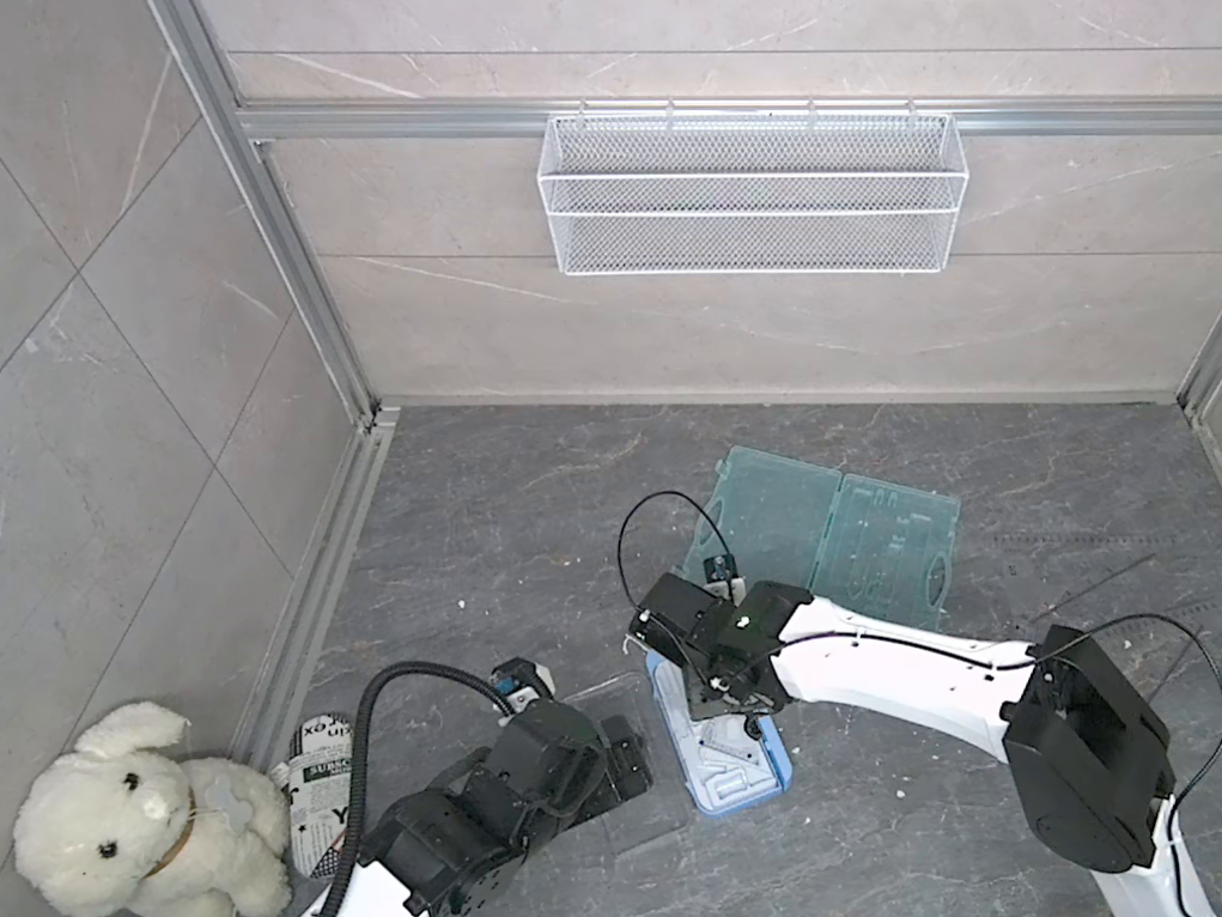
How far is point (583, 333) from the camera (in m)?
1.18
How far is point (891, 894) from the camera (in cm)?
82.4
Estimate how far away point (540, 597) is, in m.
1.03
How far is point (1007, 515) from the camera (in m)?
1.11
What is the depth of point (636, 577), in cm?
104.9
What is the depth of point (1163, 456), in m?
1.18
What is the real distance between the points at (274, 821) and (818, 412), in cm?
79.7
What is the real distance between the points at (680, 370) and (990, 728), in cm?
79.7
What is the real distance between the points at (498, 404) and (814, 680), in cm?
78.3
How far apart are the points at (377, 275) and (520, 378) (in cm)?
23.6
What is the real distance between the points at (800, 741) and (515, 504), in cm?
47.5
